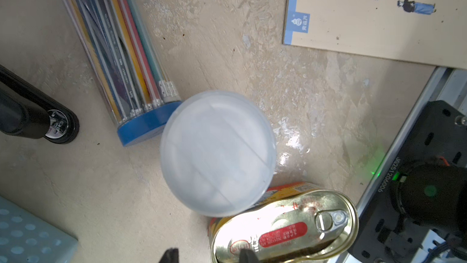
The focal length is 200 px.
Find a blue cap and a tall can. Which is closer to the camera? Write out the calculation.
Blue cap: at (144, 127), depth ≈ 16.0 cm
Tall can: at (300, 226), depth ≈ 19.7 cm
Compare the depths: 16.0 < 19.7
Answer: blue cap
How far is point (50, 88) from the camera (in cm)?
21.1
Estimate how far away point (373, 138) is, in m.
0.240
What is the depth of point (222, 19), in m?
0.222
